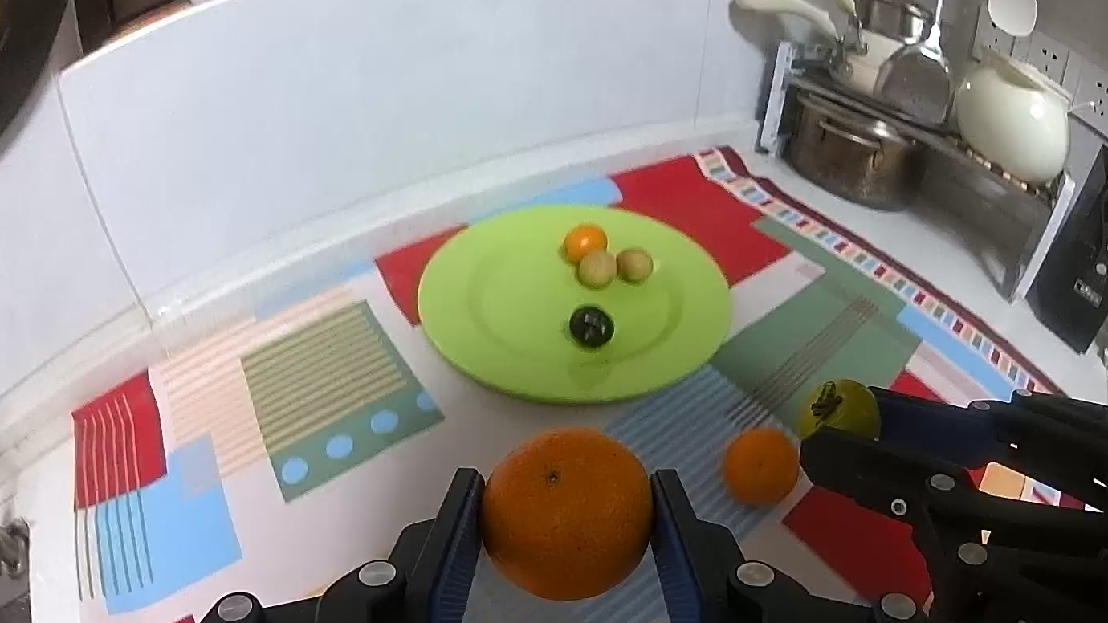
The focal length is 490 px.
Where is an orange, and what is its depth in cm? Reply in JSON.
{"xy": [568, 501], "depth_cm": 9.8}
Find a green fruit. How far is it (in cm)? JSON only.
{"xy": [841, 404], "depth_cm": 14.5}
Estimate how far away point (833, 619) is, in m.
0.07
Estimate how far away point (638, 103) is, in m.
0.45
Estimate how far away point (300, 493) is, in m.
0.24
